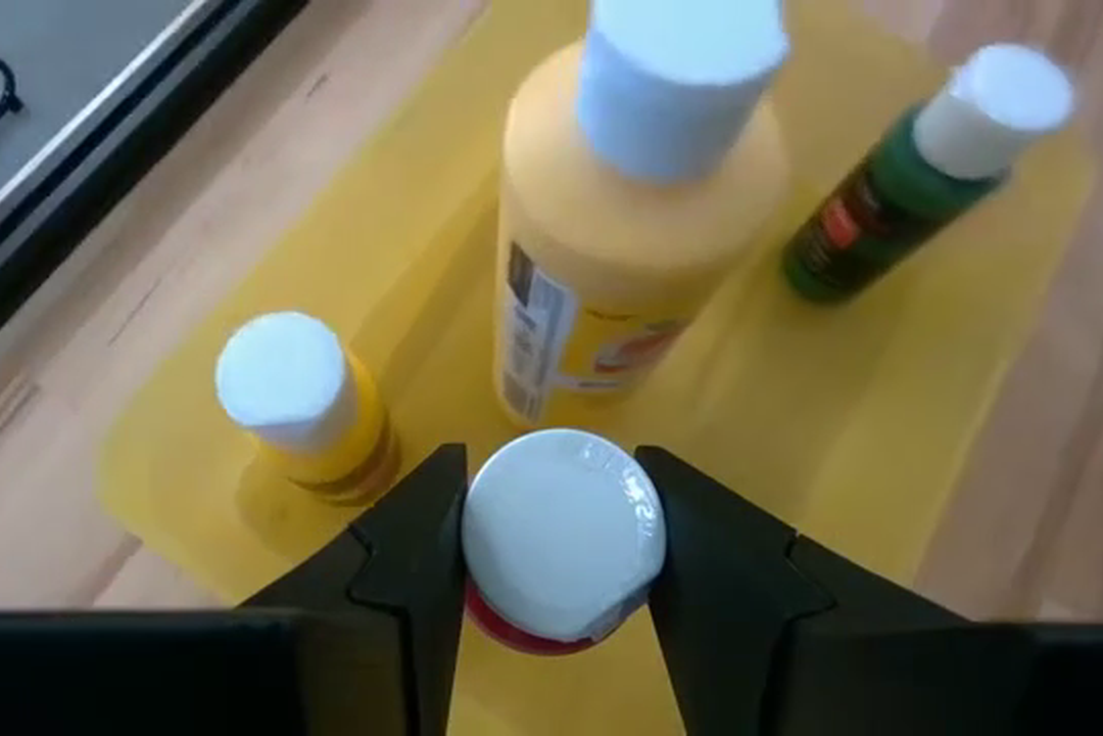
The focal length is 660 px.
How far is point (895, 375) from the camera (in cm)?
24.4
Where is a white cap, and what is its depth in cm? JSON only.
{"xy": [1003, 103], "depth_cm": 16.0}
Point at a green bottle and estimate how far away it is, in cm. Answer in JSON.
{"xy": [934, 166], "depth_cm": 18.0}
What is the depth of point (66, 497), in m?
0.226
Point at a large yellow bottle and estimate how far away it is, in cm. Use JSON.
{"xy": [644, 164], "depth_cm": 9.8}
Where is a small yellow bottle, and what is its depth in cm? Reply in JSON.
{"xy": [295, 385], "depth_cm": 13.4}
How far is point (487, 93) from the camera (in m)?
0.280
